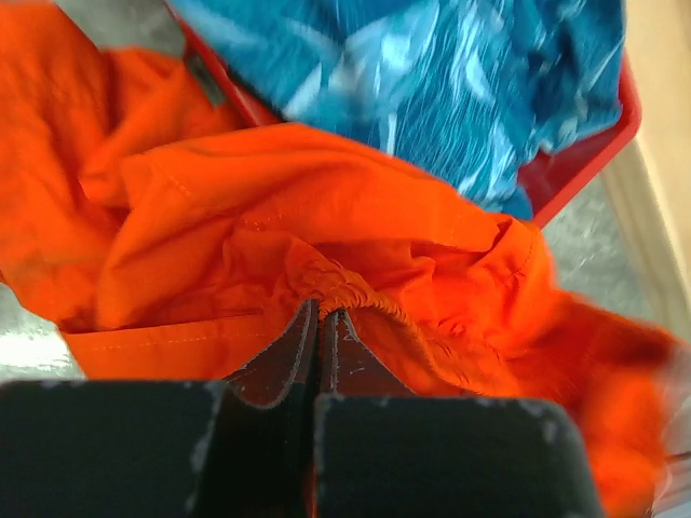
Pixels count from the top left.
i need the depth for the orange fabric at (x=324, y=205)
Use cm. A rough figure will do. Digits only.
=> 18
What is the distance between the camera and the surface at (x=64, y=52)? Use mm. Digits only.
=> 212
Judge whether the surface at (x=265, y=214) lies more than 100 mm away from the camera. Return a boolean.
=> True
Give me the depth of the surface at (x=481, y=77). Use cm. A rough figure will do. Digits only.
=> 22
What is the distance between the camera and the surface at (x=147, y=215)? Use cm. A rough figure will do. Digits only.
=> 18
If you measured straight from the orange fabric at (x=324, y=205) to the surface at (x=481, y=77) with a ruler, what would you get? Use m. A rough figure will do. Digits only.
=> 0.11
